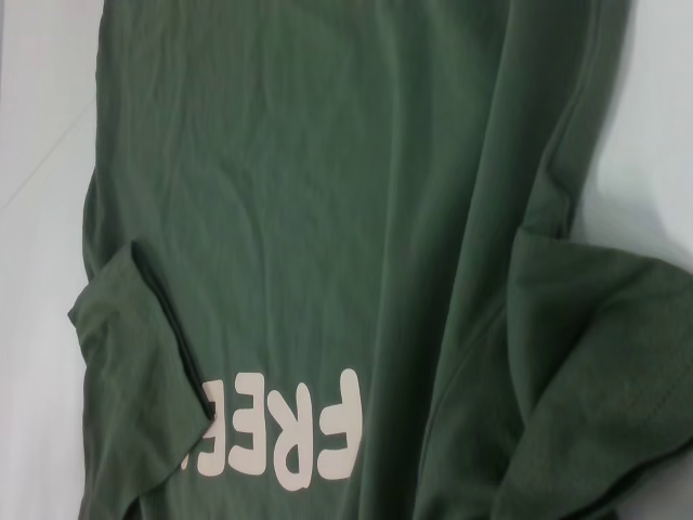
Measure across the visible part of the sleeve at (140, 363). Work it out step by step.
Physical size: about 18.1 cm
Edge pixels: (135, 244), (147, 491)
Size in the image = sqrt((147 - 135)^2 + (491 - 244)^2) = 247 px
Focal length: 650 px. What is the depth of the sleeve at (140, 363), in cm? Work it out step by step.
Depth = focal length * physical size / size in the image = 650 * 18.1 / 247 = 47.6 cm
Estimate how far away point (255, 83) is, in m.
0.396
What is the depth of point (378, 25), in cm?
31.2
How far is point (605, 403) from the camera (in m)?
0.202
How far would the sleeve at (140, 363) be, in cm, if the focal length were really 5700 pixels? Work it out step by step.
Depth = focal length * physical size / size in the image = 5700 * 18.1 / 247 = 417.7 cm
